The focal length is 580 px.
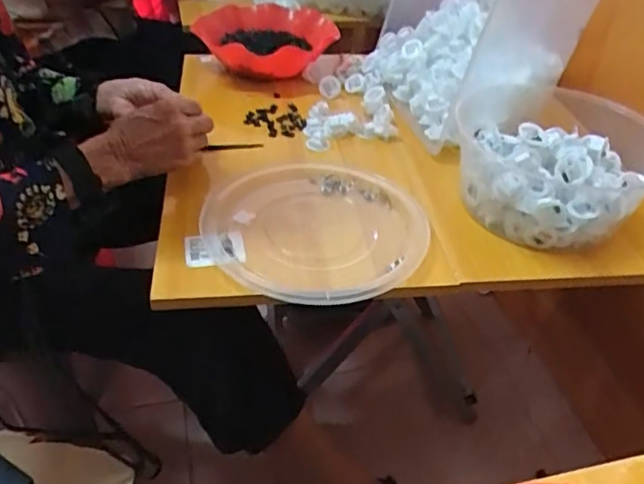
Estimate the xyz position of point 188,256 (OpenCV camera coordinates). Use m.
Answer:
(-0.134, 0.014, 0.582)

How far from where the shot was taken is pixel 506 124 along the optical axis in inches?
30.88

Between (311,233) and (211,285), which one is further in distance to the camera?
(311,233)

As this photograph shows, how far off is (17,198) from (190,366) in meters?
0.274

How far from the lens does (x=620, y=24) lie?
2.895 feet

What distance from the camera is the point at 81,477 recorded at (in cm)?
63.5

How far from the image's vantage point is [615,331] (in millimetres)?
1069

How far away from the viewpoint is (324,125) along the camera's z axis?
2.666ft

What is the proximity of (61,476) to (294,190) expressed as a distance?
407 mm

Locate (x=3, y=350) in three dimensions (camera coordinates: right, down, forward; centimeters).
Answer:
(-38.0, 12.9, 69.5)

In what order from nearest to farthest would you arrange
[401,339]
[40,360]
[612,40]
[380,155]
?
[40,360]
[380,155]
[612,40]
[401,339]

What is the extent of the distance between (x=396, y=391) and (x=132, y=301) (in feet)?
2.535

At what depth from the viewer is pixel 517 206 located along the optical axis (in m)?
0.619

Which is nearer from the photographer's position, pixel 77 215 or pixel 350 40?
pixel 77 215

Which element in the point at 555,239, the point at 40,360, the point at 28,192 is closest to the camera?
the point at 28,192

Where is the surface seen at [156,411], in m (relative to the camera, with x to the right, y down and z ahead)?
(-0.293, 0.301, 1.037)

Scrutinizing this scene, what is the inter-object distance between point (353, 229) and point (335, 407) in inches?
28.39

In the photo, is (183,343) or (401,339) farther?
(401,339)

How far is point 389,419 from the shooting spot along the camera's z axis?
48.54 inches

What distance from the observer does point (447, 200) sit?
2.300 ft

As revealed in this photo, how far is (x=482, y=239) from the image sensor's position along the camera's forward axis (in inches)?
26.07

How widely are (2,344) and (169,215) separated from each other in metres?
0.243

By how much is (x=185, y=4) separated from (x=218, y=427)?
0.914 metres
